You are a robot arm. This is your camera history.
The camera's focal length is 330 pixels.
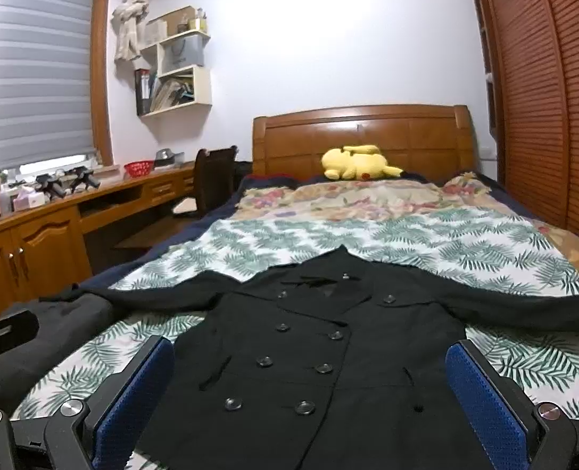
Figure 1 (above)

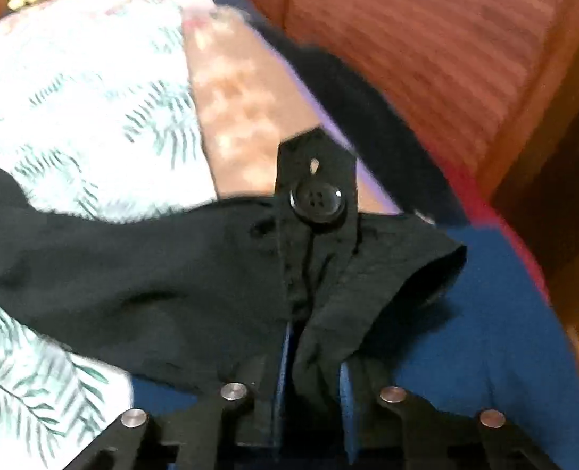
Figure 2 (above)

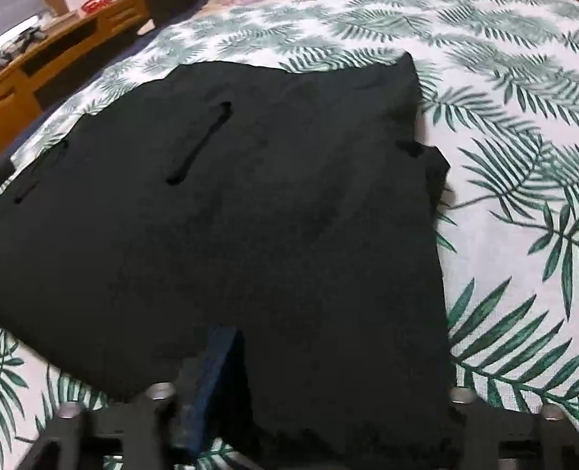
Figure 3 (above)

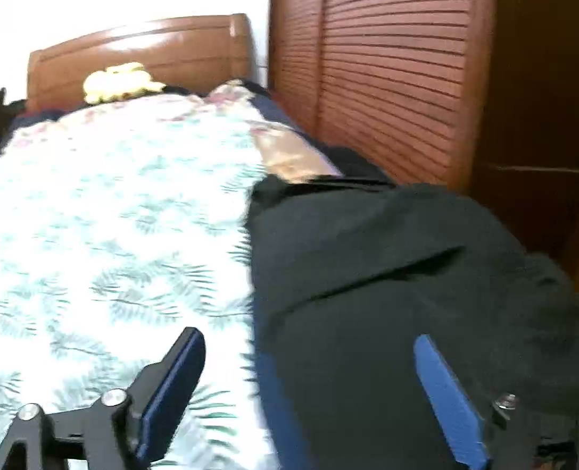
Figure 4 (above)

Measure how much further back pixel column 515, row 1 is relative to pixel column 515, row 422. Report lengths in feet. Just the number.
0.8
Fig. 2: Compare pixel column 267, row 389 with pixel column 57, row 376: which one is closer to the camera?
pixel column 267, row 389
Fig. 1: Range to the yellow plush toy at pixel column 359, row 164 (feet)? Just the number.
6.0
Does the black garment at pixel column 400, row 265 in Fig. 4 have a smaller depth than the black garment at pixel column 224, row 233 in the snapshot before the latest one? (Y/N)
N.
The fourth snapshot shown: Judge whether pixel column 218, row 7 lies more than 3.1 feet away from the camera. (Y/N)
Y.
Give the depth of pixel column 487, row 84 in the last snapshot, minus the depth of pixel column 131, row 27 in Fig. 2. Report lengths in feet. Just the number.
-0.4
